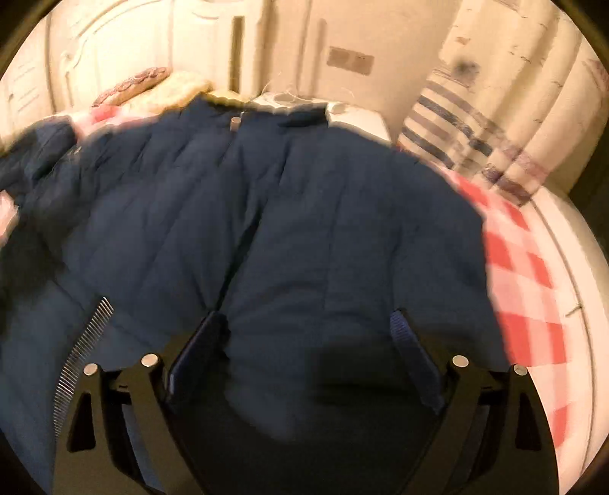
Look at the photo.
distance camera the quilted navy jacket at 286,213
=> Maybe 18.2 centimetres.
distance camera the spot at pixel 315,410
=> Maybe 9.7 centimetres.
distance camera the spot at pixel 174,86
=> Maybe 69.9 centimetres.
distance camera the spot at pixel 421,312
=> Maybe 13.7 centimetres.
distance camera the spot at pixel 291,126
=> Maybe 26.3 centimetres.
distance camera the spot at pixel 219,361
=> Maybe 10.9 centimetres.
